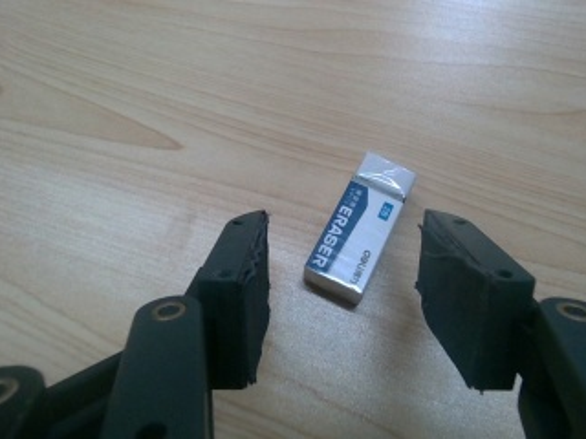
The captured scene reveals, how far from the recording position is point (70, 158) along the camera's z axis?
13.6cm

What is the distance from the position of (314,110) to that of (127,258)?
80 millimetres

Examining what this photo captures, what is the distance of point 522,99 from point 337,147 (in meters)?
0.074

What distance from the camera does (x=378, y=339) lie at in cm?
11.0

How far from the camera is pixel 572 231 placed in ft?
0.402

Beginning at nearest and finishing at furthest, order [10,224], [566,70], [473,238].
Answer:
[473,238], [10,224], [566,70]

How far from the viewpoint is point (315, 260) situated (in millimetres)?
108

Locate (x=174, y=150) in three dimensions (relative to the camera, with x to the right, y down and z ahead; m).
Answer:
(-0.040, -0.023, 0.136)

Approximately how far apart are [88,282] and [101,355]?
0.022 meters

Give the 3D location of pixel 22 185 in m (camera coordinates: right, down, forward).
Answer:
(-0.087, -0.011, 0.131)

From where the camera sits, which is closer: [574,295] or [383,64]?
[574,295]

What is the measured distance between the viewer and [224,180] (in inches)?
5.18

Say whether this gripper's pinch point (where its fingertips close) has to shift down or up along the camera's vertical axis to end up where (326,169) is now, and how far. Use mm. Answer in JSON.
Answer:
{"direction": "up", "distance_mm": 23}

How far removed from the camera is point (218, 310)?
0.229ft

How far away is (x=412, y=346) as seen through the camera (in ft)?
0.357

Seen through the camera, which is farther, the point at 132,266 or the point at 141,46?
the point at 141,46

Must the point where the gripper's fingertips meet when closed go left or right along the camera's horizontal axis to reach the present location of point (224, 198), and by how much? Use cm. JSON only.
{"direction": "left", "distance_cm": 3.6}

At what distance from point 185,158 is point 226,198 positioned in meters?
0.021

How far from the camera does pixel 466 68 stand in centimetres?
15.1

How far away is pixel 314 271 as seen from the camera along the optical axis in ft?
0.353

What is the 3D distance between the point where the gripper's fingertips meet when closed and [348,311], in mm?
20

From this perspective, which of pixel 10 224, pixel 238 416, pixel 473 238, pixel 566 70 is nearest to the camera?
pixel 473 238

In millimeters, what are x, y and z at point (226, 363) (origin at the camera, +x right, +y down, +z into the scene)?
(-12, 26, 72)

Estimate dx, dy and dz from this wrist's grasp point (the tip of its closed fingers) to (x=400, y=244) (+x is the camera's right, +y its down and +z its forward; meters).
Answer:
(0.019, 0.001, 0.010)

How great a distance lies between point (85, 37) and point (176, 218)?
0.300ft
